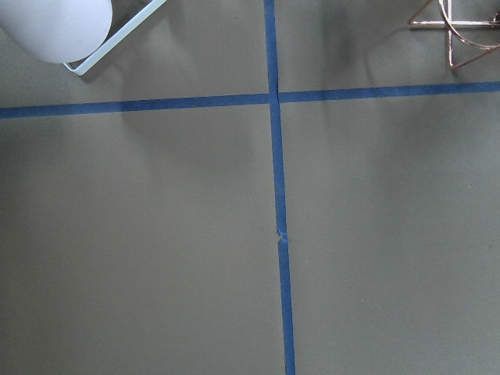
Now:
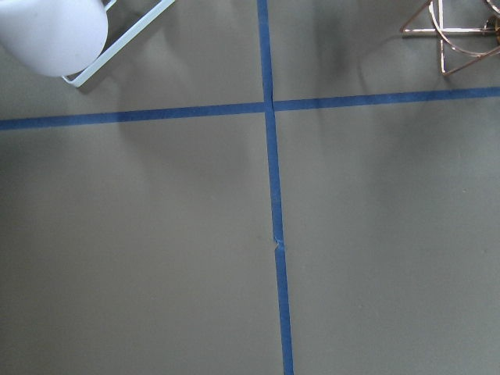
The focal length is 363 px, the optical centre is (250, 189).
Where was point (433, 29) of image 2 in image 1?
[443, 21]
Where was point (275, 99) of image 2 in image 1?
[280, 90]
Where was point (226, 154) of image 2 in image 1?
[230, 145]
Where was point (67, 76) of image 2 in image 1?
[69, 64]
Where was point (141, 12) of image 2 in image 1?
[145, 1]
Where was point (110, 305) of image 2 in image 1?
[112, 295]
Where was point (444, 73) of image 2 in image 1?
[452, 66]
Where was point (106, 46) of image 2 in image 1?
[110, 33]
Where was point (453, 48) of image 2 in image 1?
[462, 40]
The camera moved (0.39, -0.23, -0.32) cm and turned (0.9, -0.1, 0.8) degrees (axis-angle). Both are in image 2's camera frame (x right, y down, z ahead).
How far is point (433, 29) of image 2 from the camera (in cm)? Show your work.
In image 1: (443, 21)
Lens distortion: small
With the camera's turn undone = (443, 21) rotated by (-0.9, 0.1, -0.8) degrees = (440, 25)
Parallax in x = 440 - 433 = 7 px, too small to triangulate
Estimated depth ≈ 35.6 cm
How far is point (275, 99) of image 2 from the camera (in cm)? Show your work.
In image 1: (280, 90)
Lens distortion: small
With the camera's turn undone = (280, 90) rotated by (-0.9, 0.1, -0.8) degrees = (279, 96)
Parallax in x = 279 - 275 = 4 px, too small to triangulate
Estimated depth ≈ 35.5 cm
